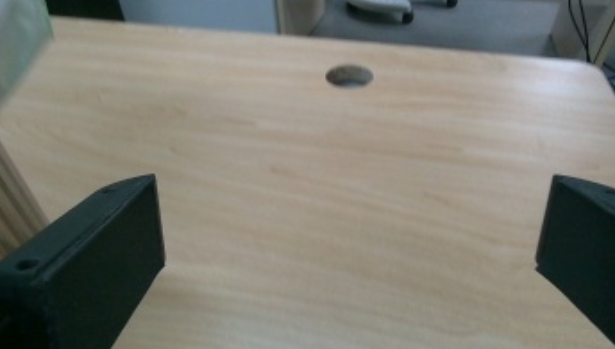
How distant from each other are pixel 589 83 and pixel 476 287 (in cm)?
28.2

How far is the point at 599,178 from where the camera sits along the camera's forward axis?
27.7cm

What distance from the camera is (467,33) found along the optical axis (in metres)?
1.78

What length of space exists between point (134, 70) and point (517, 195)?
40.3cm

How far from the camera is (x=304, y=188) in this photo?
0.28 m

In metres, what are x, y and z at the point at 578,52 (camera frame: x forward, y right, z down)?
(1.342, 0.965, -0.433)

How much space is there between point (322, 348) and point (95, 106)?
0.32 meters

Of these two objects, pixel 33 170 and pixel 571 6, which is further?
pixel 571 6

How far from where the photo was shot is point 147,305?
223 mm

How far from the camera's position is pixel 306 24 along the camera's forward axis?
1809 millimetres

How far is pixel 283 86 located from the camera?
39.3cm

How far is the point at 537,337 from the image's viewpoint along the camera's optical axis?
197 mm

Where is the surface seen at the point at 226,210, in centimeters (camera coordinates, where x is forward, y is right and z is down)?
(27.3, -5.7, 2.5)

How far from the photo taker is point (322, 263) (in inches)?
9.29

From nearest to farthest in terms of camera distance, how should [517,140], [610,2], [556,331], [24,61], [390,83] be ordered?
1. [24,61]
2. [556,331]
3. [517,140]
4. [390,83]
5. [610,2]

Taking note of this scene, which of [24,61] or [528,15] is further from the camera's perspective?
[528,15]

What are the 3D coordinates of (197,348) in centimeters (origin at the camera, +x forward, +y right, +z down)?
(20.4, -5.7, 9.0)

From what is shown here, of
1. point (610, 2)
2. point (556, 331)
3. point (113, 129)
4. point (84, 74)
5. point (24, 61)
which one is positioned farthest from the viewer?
point (610, 2)

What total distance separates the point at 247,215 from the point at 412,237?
110 mm

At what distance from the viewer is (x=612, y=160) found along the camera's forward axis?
0.29 meters

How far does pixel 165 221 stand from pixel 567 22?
69.86 inches

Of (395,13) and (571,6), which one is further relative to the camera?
(395,13)

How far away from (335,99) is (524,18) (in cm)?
194.4
